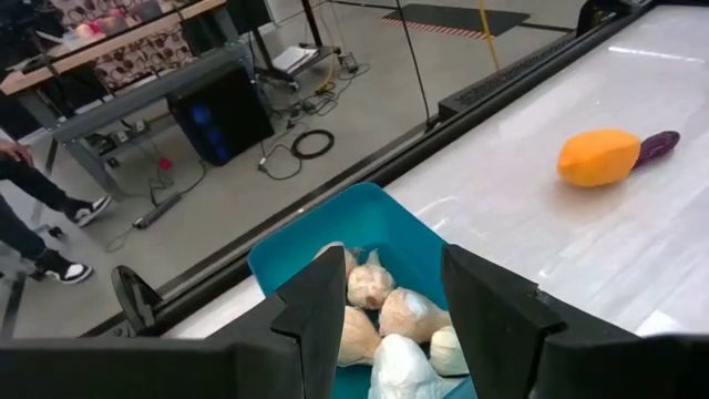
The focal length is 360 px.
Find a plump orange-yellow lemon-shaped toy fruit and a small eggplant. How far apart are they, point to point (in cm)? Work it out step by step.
Plump orange-yellow lemon-shaped toy fruit: at (599, 154), depth ≈ 31.2 cm
Small eggplant: at (658, 144), depth ≈ 33.9 cm
Offset across the image ≈ 7.6 cm
Depth offset = 33.9 − 31.2 = 2.7 cm
Total distance = √(offset across the image² + depth offset²) = √(7.6² + 2.7²) = 8.1 cm
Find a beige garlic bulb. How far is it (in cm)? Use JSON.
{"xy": [360, 339], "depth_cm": 25.9}
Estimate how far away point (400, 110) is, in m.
2.293
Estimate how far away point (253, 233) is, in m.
1.783
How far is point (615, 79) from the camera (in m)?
0.461
